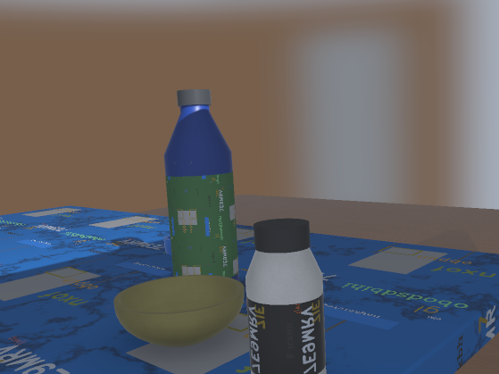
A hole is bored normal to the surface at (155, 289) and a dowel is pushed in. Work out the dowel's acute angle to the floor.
9°
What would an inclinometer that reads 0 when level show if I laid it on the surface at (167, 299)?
59°
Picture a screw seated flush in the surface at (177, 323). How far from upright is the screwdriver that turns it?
81°
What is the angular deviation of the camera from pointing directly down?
84°
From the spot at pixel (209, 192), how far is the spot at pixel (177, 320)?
6in
